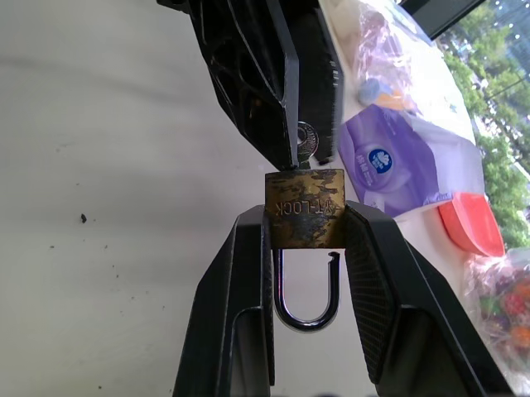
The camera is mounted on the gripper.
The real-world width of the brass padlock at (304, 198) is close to 2.3 centimetres.
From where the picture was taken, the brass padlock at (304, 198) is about 9.5 centimetres away.
